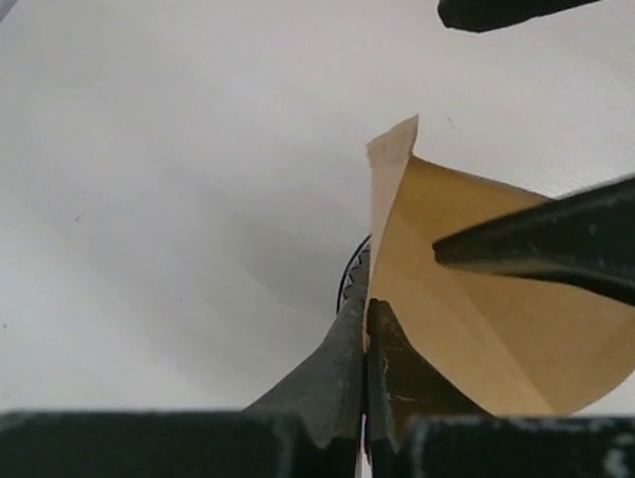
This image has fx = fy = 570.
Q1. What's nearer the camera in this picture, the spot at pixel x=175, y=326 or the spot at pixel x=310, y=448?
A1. the spot at pixel x=310, y=448

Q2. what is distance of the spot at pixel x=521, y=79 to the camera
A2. About 0.444m from the camera.

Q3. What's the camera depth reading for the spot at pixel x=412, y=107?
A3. Somewhere near 0.457m.

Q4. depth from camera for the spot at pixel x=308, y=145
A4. The camera is 0.467m from the spot at pixel x=308, y=145.

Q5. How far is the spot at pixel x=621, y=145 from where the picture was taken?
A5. The camera is 0.423m from the spot at pixel x=621, y=145.

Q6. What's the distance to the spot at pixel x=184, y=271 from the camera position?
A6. 0.470m.

